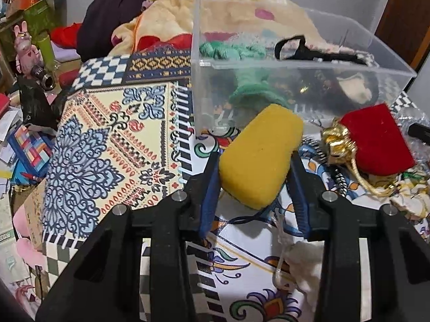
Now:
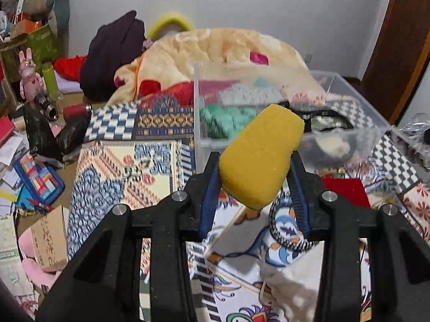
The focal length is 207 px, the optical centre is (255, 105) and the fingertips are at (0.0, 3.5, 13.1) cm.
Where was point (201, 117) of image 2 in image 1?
[202, 52]
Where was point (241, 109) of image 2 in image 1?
[248, 47]
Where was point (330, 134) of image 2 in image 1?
[350, 78]
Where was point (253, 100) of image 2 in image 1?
[260, 44]
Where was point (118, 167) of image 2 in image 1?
[102, 115]
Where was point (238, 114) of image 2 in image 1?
[246, 50]
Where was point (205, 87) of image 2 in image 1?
[208, 36]
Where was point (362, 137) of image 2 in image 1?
[383, 86]
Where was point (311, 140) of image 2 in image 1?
[330, 77]
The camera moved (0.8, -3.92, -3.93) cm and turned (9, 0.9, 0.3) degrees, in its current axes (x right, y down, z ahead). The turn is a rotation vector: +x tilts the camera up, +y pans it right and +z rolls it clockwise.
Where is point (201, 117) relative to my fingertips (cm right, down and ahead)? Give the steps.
Match in image 1: (202, 52)
Lens distortion: too large to triangulate
Depth by eye ~ 25.4 cm
Right of the camera ~ -6.8 cm
Down from the camera ~ 1.6 cm
From the fingertips = (right, down, depth) - fingertips = (-6.8, 1.6, 25.4) - (0.0, 3.5, 13.1) = (-6.8, -1.9, 12.3) cm
Between the fingers? no
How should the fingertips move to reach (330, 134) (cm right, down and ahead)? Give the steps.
Match in image 1: (350, 78)
Lens distortion: too large to triangulate
Depth by eye ~ 21.3 cm
Right of the camera ~ 8.1 cm
Down from the camera ~ 3.1 cm
From the fingertips = (right, down, depth) - fingertips = (8.1, 3.1, 21.3) - (0.0, 3.5, 13.1) = (8.1, -0.4, 8.2) cm
Between the fingers? no
